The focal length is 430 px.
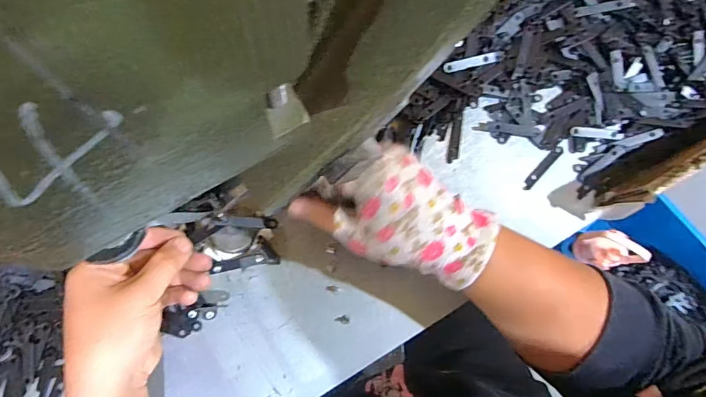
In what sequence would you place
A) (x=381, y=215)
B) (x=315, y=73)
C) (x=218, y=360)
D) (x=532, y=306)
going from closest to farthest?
(x=315, y=73) < (x=381, y=215) < (x=532, y=306) < (x=218, y=360)

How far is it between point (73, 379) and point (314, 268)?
0.609 ft

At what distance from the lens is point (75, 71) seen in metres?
0.07

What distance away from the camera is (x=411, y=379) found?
1.577 feet

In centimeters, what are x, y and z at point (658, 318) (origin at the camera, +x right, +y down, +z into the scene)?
(20.3, 8.1, 30.1)

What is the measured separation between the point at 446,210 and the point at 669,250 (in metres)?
1.14

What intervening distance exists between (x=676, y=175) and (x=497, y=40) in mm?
184

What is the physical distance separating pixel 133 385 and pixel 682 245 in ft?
4.16

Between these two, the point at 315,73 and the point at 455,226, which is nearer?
the point at 315,73

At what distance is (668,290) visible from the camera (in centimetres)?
114.0

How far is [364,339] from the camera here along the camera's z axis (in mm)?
354

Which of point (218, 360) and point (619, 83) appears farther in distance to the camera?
point (619, 83)

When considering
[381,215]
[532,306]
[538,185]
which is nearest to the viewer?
[381,215]

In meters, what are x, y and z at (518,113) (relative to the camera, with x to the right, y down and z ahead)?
(0.151, -0.078, 0.416)

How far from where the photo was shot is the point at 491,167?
1.325ft

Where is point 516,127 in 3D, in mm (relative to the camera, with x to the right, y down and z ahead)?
(149, -64, 414)

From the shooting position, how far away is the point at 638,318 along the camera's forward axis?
0.968 feet

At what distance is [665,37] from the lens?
1.418 feet

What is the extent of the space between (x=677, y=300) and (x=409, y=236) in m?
1.17

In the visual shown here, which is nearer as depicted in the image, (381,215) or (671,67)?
(381,215)

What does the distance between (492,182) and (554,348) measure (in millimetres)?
154

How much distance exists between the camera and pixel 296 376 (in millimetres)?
341

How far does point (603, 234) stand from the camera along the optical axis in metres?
0.97
